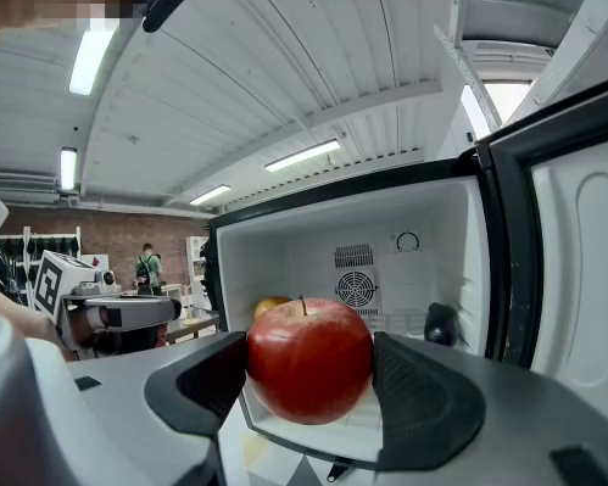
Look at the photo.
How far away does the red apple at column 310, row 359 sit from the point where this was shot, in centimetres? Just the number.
7.4

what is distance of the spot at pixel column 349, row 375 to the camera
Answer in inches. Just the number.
2.9

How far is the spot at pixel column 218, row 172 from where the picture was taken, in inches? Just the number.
112.9

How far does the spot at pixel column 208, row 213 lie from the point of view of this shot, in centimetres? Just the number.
445.2

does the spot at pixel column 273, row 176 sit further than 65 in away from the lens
Yes.

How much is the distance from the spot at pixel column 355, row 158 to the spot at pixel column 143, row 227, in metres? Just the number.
4.855

